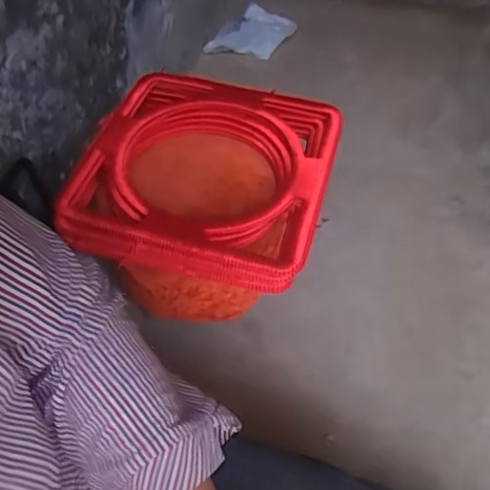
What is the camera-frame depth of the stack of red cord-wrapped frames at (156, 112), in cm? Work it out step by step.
Edges: (73, 167), (319, 218)
Real size across the view: about 36.5 cm
Size in pixels = sqrt((319 - 73)^2 + (218 - 167)^2) = 251 px
Focal length: about 520 px
Distance from the camera = focal length * real size / size in pixels = 520 * 36.5 / 251 = 75.6 cm
